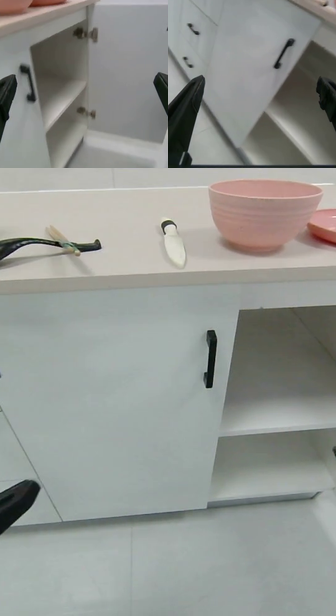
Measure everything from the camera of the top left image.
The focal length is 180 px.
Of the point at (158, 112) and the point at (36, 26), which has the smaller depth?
point at (36, 26)
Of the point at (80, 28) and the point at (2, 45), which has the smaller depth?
point at (2, 45)
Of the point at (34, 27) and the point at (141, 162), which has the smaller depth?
point at (34, 27)
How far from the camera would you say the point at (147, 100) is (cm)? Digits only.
81.4
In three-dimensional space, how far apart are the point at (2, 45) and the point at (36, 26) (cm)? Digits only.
11.4
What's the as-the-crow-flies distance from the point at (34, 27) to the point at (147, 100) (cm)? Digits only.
59.0
